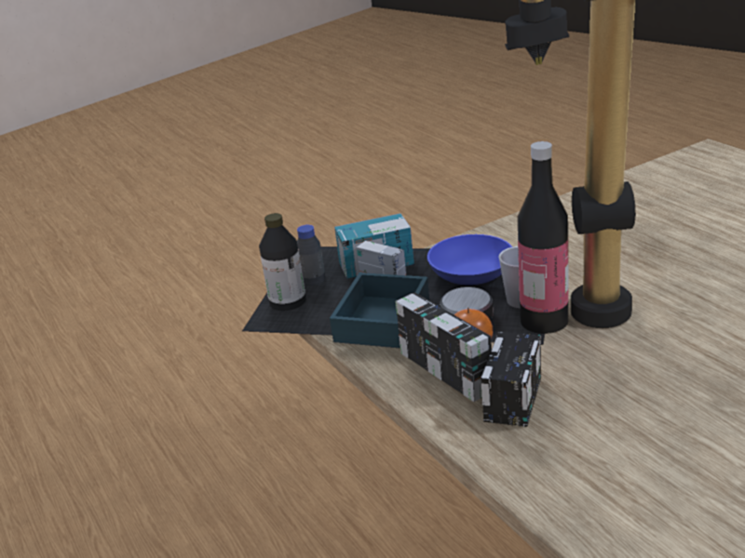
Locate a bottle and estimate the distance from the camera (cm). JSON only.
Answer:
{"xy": [310, 256], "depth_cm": 165.1}

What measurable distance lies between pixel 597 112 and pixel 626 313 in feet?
1.111

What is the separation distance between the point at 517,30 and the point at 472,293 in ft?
1.767

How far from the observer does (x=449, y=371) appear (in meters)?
1.357

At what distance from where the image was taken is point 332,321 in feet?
4.875

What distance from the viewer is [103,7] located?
187.99 inches

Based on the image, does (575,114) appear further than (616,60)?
Yes

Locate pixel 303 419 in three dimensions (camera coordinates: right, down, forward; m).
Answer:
(-0.173, 0.352, 2.328)

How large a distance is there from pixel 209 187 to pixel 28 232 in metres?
0.705

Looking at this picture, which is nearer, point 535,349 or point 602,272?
point 535,349

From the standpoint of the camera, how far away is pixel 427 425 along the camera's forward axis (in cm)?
129.7

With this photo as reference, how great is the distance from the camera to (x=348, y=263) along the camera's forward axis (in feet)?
5.492

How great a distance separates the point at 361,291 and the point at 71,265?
192.0 centimetres

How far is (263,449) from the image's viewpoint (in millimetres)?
2242

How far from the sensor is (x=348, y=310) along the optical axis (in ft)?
5.078

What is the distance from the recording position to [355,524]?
78.30 inches

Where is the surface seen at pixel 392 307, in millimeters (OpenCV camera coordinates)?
(34, 48, 1578)

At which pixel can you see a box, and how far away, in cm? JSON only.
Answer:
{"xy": [380, 259], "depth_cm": 161.3}

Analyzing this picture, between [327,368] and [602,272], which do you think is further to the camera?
[327,368]
